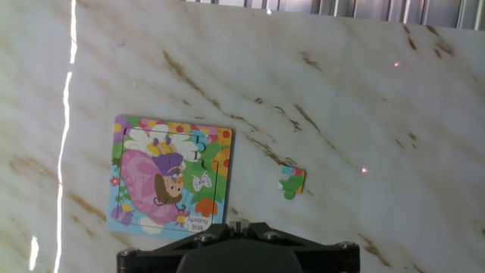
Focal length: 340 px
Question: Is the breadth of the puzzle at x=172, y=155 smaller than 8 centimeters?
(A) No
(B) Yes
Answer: (A) No

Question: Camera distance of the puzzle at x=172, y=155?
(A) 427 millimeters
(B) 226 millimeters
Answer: (A) 427 millimeters

